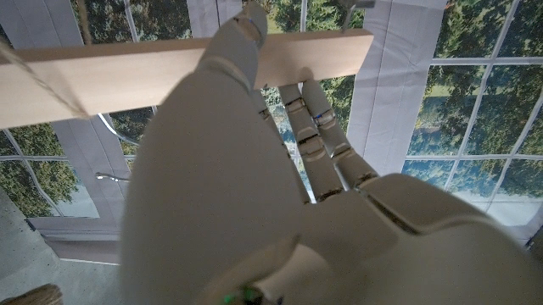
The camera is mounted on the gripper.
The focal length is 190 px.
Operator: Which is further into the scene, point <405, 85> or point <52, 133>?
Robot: point <52, 133>
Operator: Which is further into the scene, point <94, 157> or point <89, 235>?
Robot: point <89, 235>
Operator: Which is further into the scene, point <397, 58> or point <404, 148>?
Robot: point <404, 148>
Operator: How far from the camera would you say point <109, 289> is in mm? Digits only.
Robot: 1005
